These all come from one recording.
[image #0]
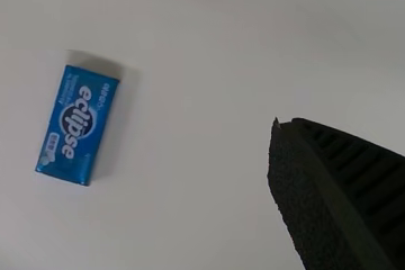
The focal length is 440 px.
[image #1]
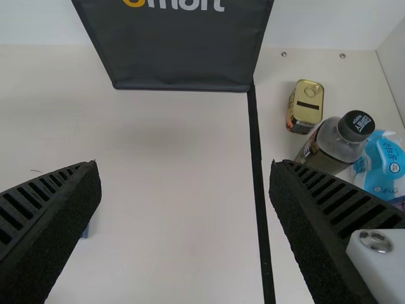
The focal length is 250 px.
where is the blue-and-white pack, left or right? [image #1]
right

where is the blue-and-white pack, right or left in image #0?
left

